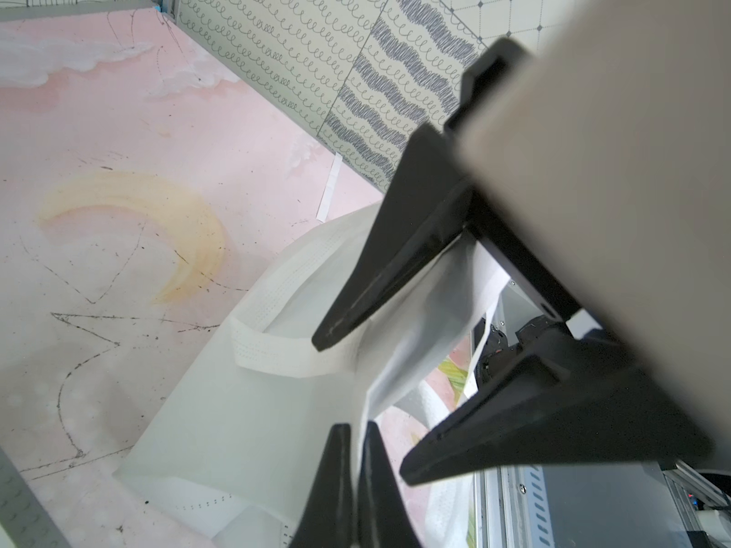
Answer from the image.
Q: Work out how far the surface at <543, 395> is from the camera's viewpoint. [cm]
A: 8.8 centimeters
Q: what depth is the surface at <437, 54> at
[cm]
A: 50.3 centimeters
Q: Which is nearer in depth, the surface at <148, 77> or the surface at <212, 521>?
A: The surface at <212, 521>
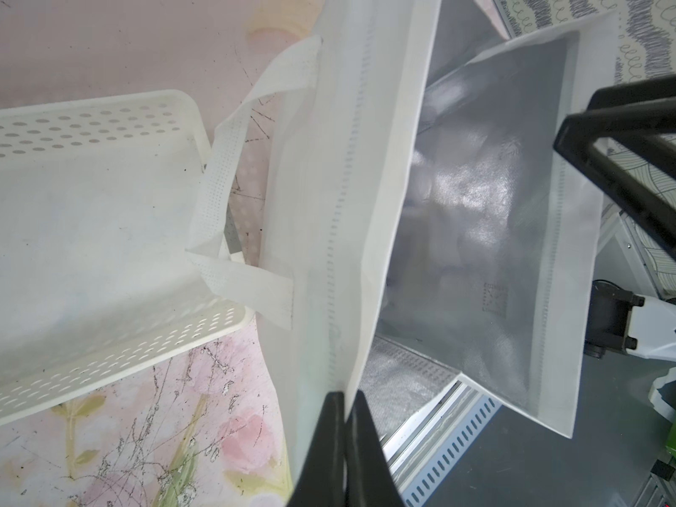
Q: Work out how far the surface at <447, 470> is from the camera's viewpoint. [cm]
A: 43.6 centimeters
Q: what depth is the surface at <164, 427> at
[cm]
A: 32.8 centimeters
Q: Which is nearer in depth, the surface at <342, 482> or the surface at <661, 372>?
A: The surface at <342, 482>
